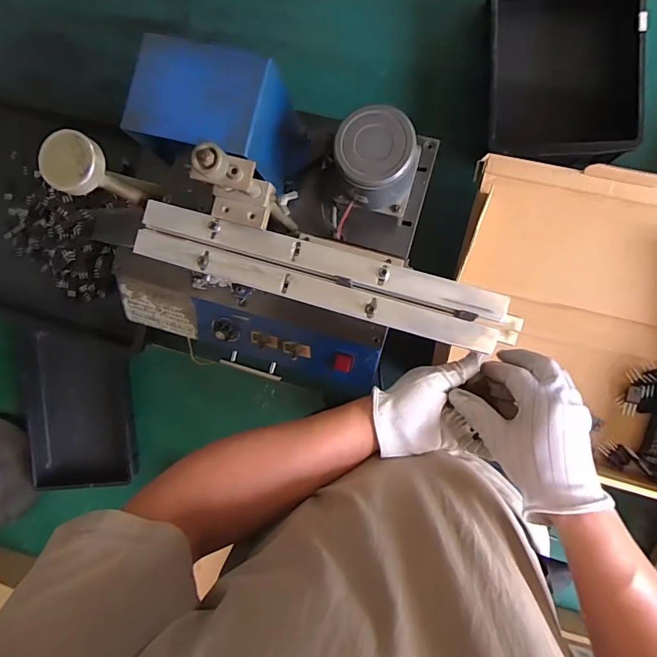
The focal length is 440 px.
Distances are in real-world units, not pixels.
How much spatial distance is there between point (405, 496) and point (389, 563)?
0.259 ft

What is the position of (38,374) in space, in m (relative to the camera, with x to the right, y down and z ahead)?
(-1.012, 0.162, 1.530)

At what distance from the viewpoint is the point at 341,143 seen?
40.9 cm

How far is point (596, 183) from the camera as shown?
54.9cm

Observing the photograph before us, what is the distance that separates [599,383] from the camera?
0.561 metres

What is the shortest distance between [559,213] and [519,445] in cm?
33.5

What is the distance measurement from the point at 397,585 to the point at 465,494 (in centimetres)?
14.3

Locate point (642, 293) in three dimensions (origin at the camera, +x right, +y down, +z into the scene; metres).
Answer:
(0.401, -0.045, 0.558)

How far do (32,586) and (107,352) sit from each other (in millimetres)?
1395

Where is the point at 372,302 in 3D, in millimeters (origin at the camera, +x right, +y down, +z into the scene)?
(40, -24, 405)

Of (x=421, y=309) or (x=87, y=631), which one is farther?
(x=421, y=309)

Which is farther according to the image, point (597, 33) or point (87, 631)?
point (597, 33)

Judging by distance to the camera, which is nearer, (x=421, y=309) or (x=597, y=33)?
(x=421, y=309)

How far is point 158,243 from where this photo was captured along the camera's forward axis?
43.2cm

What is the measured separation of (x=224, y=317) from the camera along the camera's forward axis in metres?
0.577

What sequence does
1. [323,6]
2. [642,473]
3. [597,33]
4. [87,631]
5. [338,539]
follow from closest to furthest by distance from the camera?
[87,631], [338,539], [642,473], [597,33], [323,6]

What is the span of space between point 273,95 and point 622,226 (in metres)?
0.449

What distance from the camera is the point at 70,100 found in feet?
2.764

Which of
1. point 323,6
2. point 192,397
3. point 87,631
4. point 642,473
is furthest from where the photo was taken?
point 192,397

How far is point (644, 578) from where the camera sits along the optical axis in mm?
334

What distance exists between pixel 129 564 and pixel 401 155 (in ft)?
1.268

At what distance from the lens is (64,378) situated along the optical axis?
61.15 inches

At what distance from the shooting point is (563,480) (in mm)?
351
